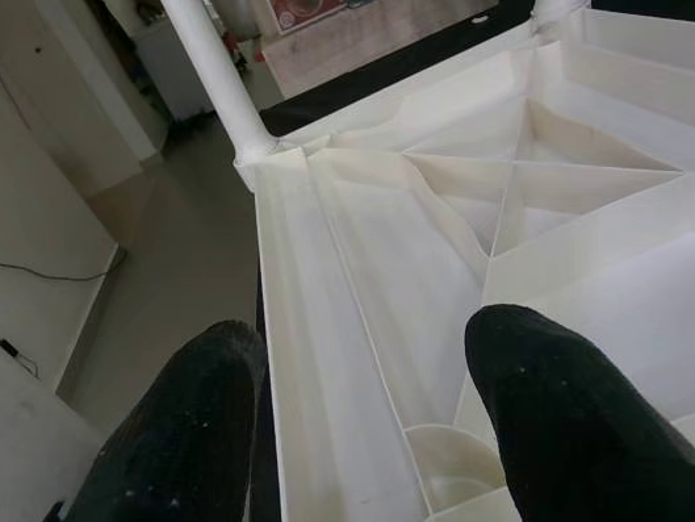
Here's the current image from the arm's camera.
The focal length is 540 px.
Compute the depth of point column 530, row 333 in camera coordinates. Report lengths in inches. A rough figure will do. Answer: 3 inches
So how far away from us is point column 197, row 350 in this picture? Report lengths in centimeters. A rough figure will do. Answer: 9 centimeters
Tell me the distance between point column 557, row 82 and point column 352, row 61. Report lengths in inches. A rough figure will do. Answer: 32 inches
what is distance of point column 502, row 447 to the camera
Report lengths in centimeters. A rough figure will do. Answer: 9 centimeters
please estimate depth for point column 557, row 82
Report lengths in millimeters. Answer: 496 millimeters
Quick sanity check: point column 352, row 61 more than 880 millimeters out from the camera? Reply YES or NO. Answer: YES
